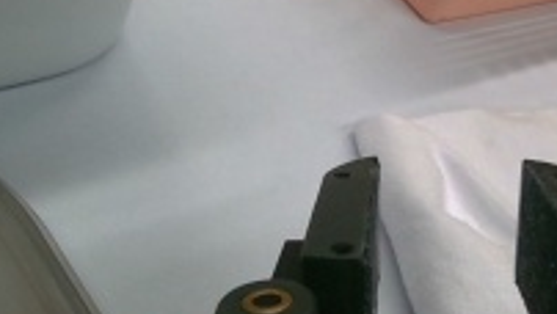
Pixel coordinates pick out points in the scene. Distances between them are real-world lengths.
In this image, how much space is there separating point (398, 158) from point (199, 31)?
0.075 m

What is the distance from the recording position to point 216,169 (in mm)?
165

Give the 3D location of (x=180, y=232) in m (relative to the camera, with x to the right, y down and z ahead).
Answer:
(-0.023, 0.018, 0.150)

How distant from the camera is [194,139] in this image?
170 millimetres

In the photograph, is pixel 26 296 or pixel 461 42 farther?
pixel 461 42

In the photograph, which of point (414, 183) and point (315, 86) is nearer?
point (414, 183)

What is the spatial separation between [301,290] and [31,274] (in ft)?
0.255

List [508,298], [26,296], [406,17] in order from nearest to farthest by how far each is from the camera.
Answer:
[26,296], [508,298], [406,17]

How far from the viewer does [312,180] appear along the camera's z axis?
0.561 feet

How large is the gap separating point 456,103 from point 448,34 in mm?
42

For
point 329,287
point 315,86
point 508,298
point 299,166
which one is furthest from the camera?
point 315,86

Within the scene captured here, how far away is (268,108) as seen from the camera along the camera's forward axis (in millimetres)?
186

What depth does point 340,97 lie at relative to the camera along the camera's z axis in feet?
0.649

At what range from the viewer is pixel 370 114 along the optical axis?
19.7 centimetres

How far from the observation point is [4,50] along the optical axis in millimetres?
152

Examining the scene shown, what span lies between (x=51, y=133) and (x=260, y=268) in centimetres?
6.1

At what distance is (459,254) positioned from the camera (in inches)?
6.20

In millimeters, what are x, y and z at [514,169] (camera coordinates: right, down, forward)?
(79, 4, 192)

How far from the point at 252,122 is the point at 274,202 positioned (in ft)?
0.094

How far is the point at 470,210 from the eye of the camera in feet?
0.578

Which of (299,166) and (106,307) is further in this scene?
(299,166)

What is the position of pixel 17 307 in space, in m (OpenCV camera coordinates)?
(-0.050, 0.030, 0.126)
